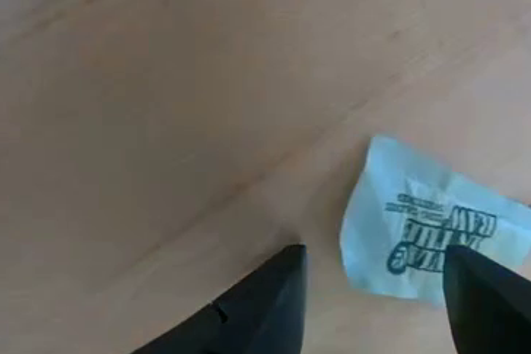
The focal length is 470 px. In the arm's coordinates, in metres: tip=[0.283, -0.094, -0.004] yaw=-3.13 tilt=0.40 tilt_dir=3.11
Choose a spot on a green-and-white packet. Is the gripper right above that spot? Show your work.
Green-and-white packet: at (431, 225)
Spot straight below the gripper: (354, 258)
Error right in the picture ≈ 0.021 m
Error up in the picture ≈ 0.005 m
Picture right, in the arm's axes = (cos(yaw), sin(yaw)) = (cos(-3.13), sin(-3.13)) = (-1.000, -0.012)
Picture up, in the arm's axes = (-sin(yaw), cos(yaw)) = (0.012, -1.000)
Move = error right × picture right + error up × picture up = 0.021 × (-1.000, -0.012) + 0.005 × (0.012, -1.000) = (-0.021, -0.005) m
New position = tip + move = (0.283, -0.094) + (-0.021, -0.005) = (0.262, -0.099) m
Length of the move = √((-0.021)² + (-0.005)²) = 0.022 m
Lined up (within 0.02 m)? 0.022 ≥ 0.02, so no
